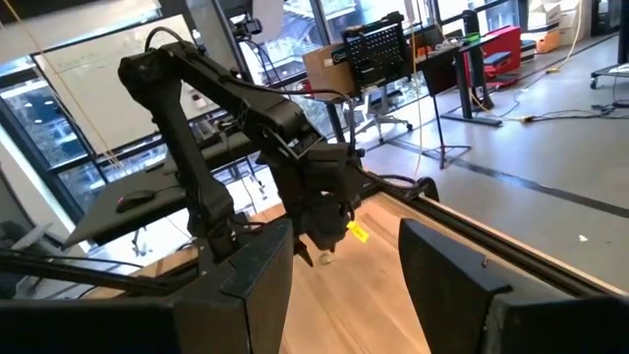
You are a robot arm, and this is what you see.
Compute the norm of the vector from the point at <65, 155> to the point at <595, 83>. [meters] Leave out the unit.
5.14
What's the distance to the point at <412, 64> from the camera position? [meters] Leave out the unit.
2.41
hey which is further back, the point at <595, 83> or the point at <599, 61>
point at <599, 61>
